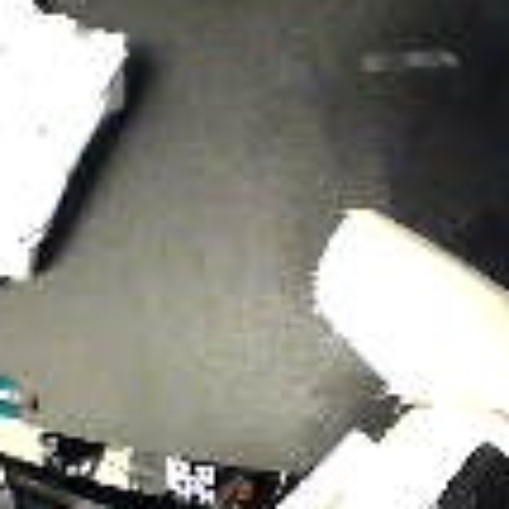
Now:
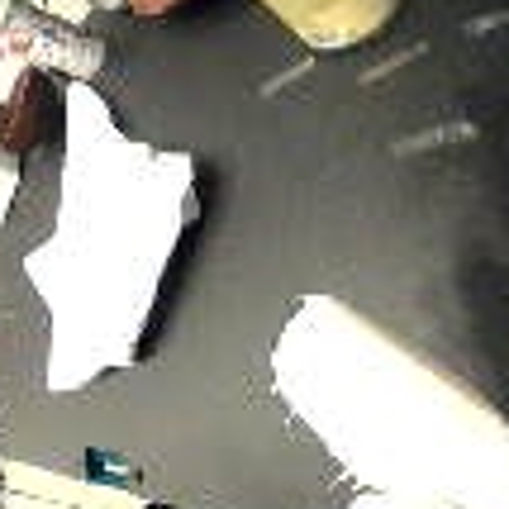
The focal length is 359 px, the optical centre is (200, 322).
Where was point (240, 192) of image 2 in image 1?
[174, 87]
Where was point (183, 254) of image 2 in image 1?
[100, 150]
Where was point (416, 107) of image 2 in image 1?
[395, 26]
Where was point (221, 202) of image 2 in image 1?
[149, 96]
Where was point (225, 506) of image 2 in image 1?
[135, 436]
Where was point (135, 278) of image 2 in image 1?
[43, 171]
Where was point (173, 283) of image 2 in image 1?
[85, 181]
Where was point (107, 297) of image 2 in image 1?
[3, 193]
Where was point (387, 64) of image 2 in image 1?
out of view
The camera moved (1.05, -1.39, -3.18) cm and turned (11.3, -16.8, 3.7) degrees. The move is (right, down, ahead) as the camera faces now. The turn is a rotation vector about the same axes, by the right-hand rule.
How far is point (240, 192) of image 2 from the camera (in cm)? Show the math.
Match in image 1: (174, 87)
Lens distortion: too large to triangulate
Depth by eye ≈ 26.1 cm
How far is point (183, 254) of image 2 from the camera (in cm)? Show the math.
Match in image 1: (100, 150)
Lens distortion: too large to triangulate
Depth by eye ≈ 30.2 cm
